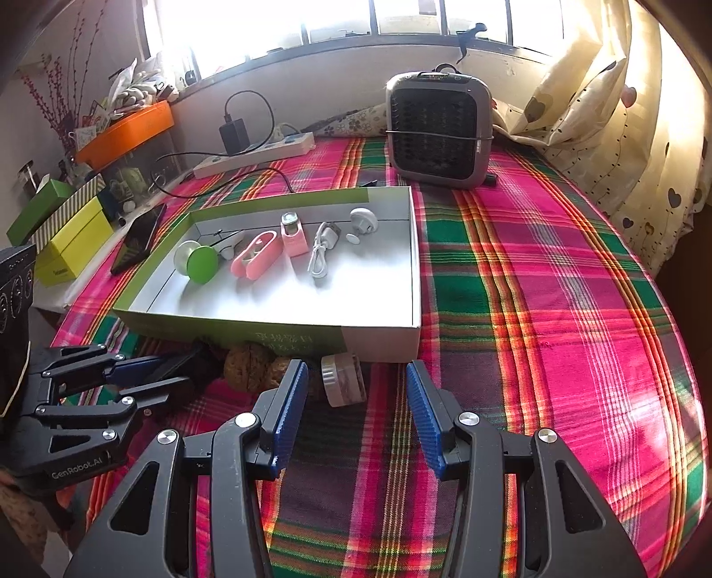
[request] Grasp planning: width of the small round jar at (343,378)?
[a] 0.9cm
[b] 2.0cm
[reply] [b] 2.0cm
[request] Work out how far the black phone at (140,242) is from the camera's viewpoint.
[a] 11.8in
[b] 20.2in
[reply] [a] 11.8in
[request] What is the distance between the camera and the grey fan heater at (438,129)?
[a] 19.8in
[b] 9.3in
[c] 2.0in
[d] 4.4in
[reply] [b] 9.3in
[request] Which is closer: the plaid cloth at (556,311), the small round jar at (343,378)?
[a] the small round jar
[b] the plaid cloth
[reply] [a] the small round jar
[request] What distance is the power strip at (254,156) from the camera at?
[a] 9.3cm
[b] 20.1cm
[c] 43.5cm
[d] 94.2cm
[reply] [c] 43.5cm
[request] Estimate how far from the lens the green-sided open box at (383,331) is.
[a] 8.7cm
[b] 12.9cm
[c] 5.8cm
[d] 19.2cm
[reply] [b] 12.9cm
